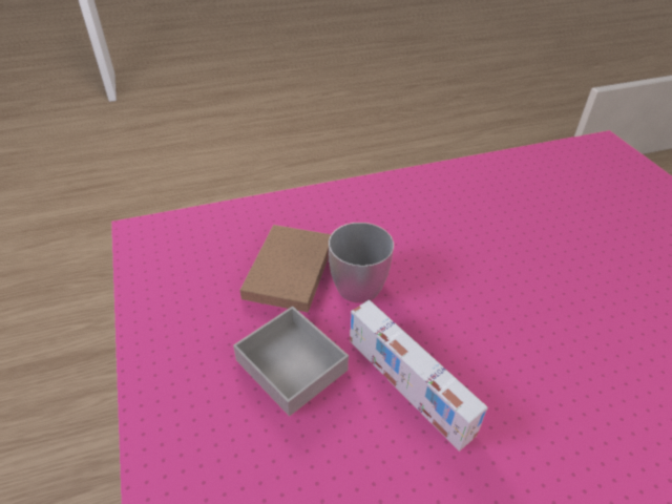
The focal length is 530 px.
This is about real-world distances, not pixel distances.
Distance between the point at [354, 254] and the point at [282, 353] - 16.9 cm
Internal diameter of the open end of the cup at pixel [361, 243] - 7.8 cm
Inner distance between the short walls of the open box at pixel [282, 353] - 9.3 cm
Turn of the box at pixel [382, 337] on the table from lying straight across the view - 52°
